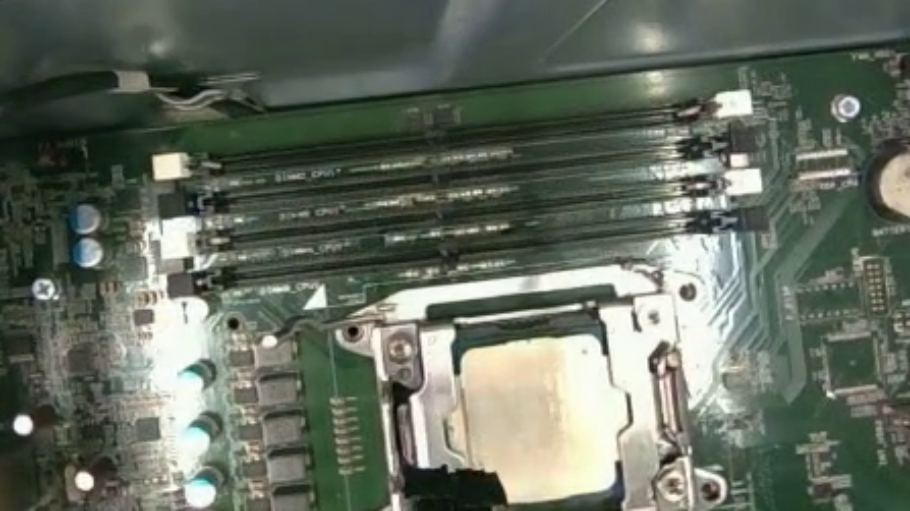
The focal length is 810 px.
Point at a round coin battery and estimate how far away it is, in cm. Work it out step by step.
Pixel: (908, 184)
Endpoints: (906, 143), (906, 220)
Apparent span = 220 − 143 = 77 px
Real span ≈ 2.2 cm
Depth = focal length × real span / apparent span = 810 × 2.2 / 77 = 23.1 cm
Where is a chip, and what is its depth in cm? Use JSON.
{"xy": [538, 410], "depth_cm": 21.7}
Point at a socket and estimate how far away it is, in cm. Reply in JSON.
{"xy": [406, 414], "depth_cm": 21.9}
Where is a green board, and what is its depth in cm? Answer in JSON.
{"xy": [894, 371], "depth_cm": 22.9}
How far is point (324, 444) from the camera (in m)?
0.223
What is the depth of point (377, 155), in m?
0.224
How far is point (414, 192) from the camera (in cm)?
22.4
